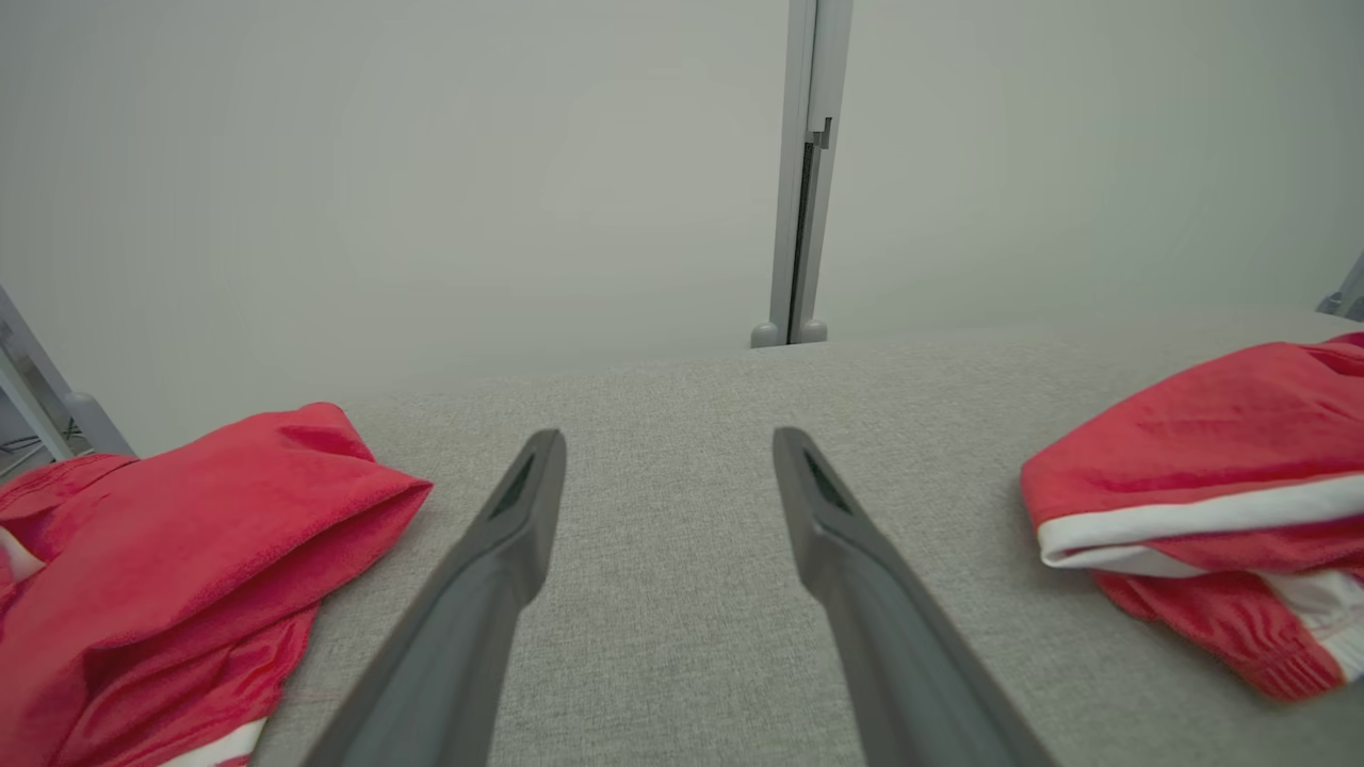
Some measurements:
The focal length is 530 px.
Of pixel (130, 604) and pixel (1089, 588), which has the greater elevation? pixel (130, 604)
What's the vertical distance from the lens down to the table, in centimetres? 18.9
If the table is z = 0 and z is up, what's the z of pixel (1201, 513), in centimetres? 5.2
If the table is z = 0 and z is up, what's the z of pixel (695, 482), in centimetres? 0.0
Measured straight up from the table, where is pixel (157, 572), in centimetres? 4.7
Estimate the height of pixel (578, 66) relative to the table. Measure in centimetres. 19.2
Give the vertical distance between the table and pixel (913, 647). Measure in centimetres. 12.9
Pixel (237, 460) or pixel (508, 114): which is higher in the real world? pixel (508, 114)
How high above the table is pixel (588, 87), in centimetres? 17.1
